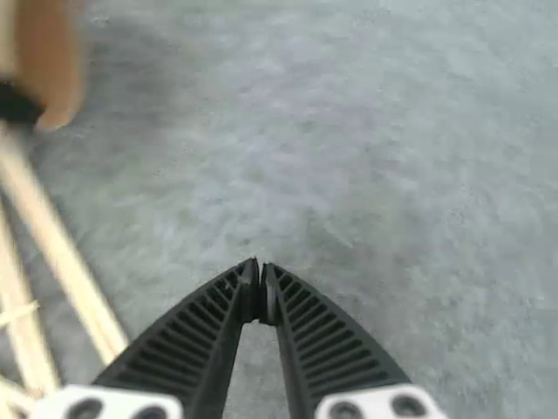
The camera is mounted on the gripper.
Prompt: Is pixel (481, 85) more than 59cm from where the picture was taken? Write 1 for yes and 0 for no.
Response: 0

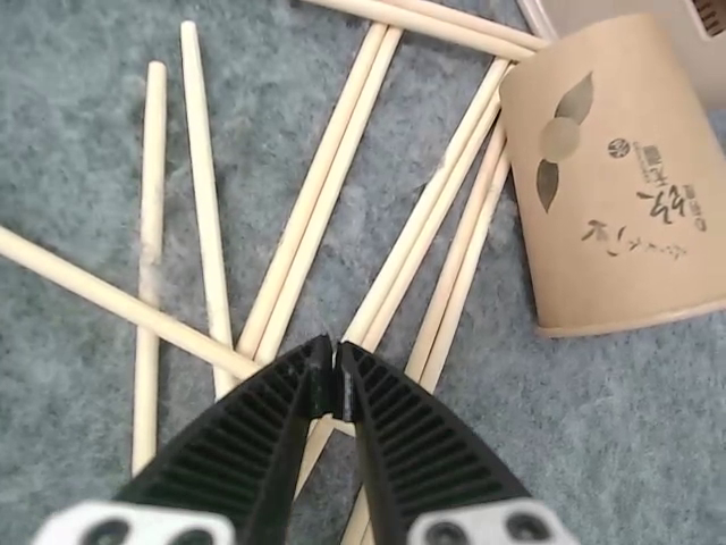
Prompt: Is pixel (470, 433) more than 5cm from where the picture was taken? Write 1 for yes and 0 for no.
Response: 1

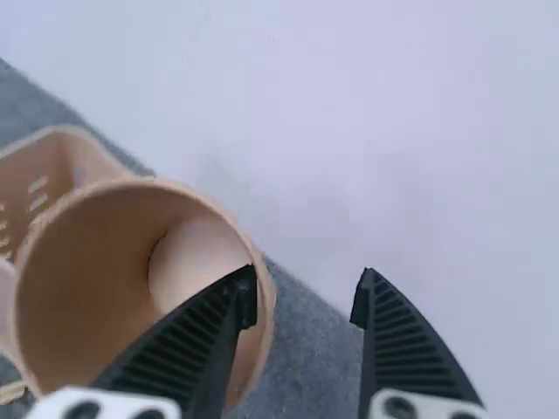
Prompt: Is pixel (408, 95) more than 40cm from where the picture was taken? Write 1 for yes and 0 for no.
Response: 0

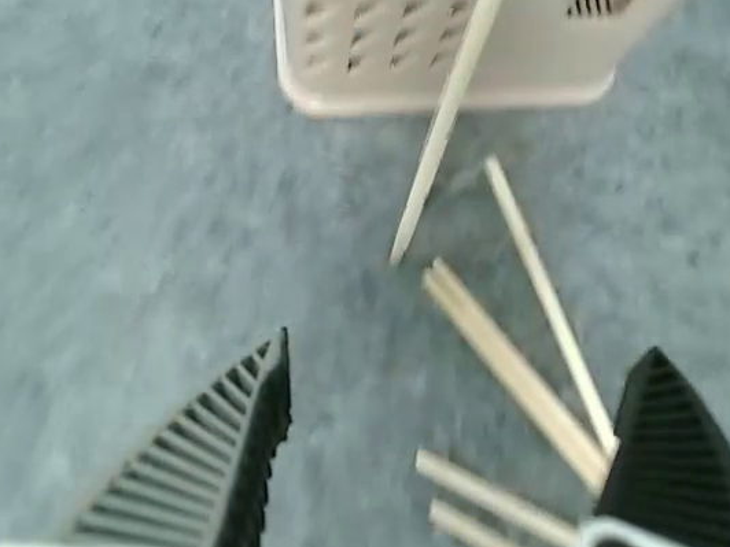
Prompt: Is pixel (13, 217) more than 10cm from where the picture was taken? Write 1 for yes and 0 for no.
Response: 1

